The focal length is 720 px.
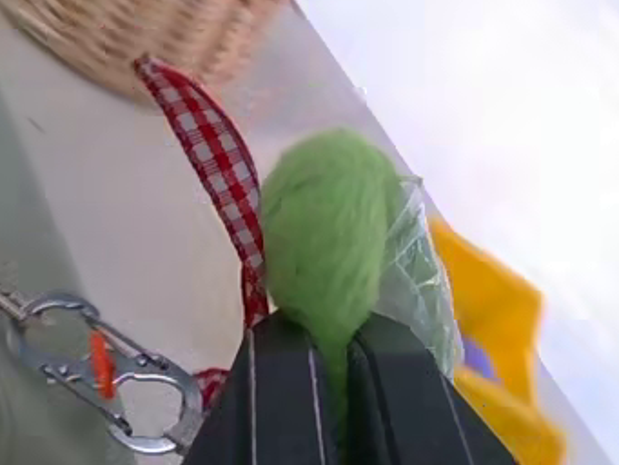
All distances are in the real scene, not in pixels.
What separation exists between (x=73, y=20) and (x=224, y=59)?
3.92 inches

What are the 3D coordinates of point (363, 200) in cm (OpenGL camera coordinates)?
(0.7, 0.4, -9.3)

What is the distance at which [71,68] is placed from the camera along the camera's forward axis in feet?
1.295

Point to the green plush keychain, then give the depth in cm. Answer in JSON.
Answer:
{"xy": [329, 231], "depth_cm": 9.0}

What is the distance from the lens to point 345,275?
0.291ft

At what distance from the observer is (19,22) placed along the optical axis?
0.349 metres

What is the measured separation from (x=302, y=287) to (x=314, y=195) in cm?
1.2

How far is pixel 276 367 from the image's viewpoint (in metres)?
0.076

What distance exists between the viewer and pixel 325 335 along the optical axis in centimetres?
8.7

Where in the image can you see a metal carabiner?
(109, 378)

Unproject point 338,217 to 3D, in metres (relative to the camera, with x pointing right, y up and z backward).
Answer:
(0.003, 0.002, -0.091)

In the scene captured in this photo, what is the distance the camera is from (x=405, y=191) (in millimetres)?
108

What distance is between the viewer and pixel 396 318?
0.326ft

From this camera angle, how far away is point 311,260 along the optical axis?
0.089m
